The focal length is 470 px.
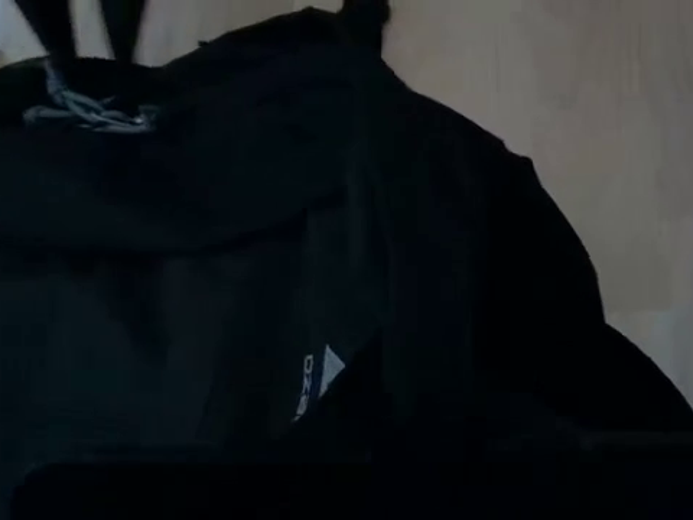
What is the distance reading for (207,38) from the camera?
303 millimetres

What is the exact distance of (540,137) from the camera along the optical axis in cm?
20.7

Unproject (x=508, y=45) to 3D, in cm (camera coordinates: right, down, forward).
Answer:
(7.8, -10.3, 22.5)

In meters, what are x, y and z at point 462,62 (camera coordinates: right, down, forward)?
(0.057, -0.097, 0.230)

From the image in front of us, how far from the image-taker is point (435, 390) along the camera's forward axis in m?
0.075

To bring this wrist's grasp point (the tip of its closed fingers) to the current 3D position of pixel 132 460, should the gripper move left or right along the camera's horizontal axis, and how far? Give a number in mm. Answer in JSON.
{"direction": "left", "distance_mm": 27}

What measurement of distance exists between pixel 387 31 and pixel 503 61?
6.6 cm

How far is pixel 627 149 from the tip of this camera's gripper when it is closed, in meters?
0.152

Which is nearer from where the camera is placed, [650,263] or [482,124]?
[650,263]

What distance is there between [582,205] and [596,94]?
53mm

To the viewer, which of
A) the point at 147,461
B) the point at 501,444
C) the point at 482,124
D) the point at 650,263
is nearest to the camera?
the point at 147,461

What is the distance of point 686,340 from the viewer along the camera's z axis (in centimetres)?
16.8

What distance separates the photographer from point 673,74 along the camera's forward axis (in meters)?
0.196

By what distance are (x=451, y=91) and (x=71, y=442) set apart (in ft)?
0.781

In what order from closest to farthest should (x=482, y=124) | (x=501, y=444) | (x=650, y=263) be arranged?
(x=501, y=444), (x=650, y=263), (x=482, y=124)

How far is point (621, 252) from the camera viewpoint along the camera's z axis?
0.603ft

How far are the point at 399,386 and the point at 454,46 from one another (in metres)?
0.208

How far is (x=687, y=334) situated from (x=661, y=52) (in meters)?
0.122

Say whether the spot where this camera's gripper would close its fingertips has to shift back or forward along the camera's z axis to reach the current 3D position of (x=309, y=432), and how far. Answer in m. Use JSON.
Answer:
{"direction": "back", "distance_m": 0.050}

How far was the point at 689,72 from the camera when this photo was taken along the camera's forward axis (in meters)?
0.194

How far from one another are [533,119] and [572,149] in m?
0.023

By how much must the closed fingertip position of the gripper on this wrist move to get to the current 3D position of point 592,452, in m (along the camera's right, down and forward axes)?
(0.008, -0.005, -0.074)

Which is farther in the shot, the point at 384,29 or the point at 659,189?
the point at 384,29

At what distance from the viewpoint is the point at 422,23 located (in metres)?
0.244

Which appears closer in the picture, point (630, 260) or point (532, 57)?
point (630, 260)

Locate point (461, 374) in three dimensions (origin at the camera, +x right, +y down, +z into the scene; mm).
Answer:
(19, 19, 76)

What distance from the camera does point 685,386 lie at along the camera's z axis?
0.165 m
